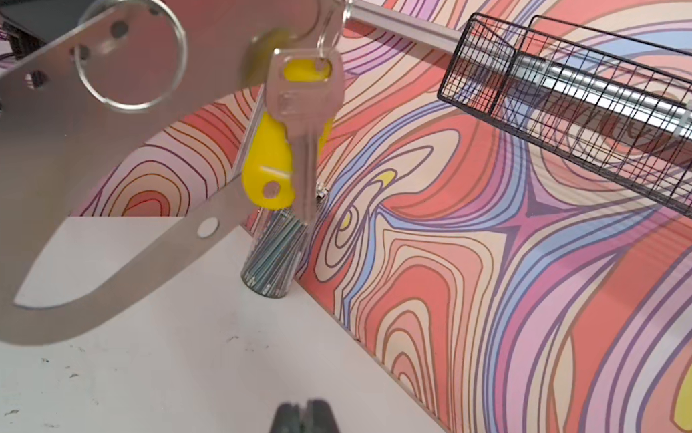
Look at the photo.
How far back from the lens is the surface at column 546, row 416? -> 0.62 meters
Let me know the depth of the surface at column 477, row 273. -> 0.68 meters
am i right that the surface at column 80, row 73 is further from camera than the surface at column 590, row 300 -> no
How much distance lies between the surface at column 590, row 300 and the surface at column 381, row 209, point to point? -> 0.31 meters
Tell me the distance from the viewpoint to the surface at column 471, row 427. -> 0.67 meters
